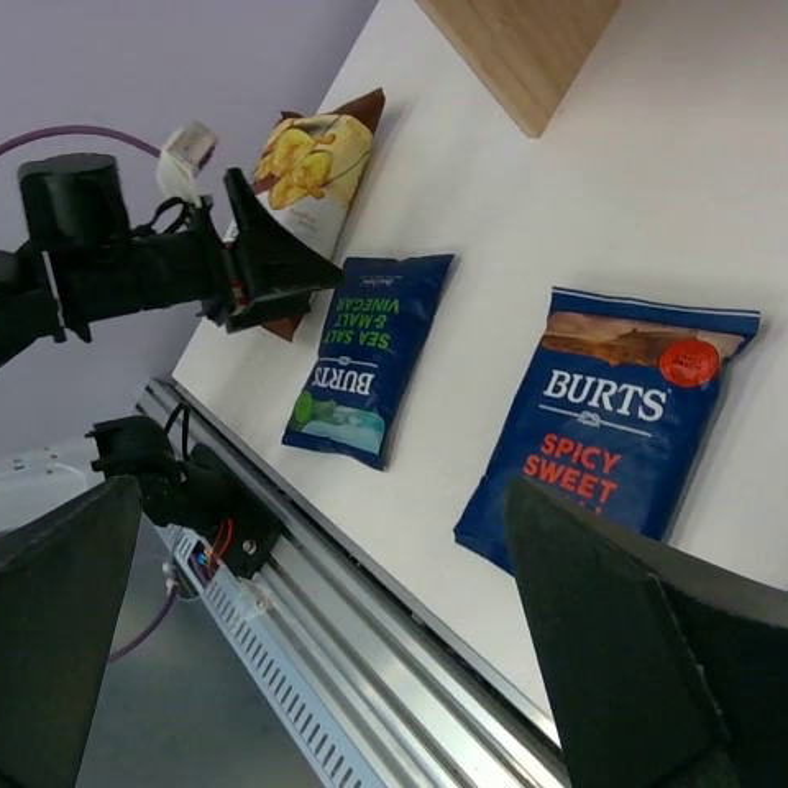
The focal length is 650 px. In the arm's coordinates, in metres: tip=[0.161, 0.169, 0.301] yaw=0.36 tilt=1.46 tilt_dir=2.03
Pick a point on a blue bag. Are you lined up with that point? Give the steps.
Blue bag: pixel (383, 307)
Spot straight below the gripper: (717, 649)
Offset right in the image ≈ -0.172 m
Offset up in the image ≈ 0.305 m
Image right, in the arm's axes = (cos(yaw), sin(yaw)) = (cos(0.36), sin(0.36)) = (0.936, 0.352)
Image up, in the arm's axes = (-sin(yaw), cos(yaw)) = (-0.352, 0.936)
Move = offset right * image right + offset up * image up = -0.172 * (0.936, 0.352) + 0.305 * (-0.352, 0.936) = (-0.268, 0.225) m
Target = tip + move = (0.161, 0.169) + (-0.268, 0.225) = (-0.107, 0.394) m
Length of the move = sqrt((-0.268)^2 + 0.225^2) = 0.350 m
Lined up (within 0.02 m)? 0.350 >= 0.02, so no
